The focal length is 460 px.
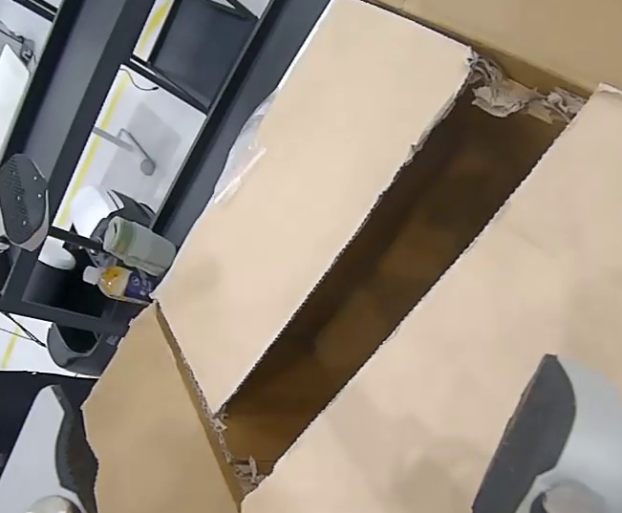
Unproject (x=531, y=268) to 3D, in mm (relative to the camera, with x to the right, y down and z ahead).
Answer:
(73, 5, 154)

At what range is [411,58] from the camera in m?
0.227

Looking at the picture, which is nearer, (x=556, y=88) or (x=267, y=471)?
(x=556, y=88)

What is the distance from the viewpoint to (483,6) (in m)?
0.206

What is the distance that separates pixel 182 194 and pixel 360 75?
3.249 feet

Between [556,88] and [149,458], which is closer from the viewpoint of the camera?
[556,88]

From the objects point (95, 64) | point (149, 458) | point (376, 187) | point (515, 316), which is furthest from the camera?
point (95, 64)

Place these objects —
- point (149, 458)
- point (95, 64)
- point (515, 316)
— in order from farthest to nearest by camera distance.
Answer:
point (95, 64) → point (149, 458) → point (515, 316)

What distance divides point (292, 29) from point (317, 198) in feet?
3.110

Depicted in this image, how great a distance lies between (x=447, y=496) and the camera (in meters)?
0.148

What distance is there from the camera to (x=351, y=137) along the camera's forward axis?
23.9 cm

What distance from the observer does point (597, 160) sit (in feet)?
0.496

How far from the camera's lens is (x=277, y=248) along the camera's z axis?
256 mm

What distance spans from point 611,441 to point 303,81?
0.818ft

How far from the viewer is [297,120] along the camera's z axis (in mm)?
274

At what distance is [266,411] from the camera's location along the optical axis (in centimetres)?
29.6

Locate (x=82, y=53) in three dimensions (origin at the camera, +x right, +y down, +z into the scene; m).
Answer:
(-0.320, -0.279, 0.694)

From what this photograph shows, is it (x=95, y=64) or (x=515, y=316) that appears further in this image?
(x=95, y=64)

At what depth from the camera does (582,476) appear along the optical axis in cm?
7.0

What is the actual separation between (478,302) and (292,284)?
103 millimetres

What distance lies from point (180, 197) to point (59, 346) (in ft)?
1.475

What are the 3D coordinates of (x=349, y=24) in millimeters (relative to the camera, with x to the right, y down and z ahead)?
(20, -122, 267)

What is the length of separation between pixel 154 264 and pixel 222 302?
633mm
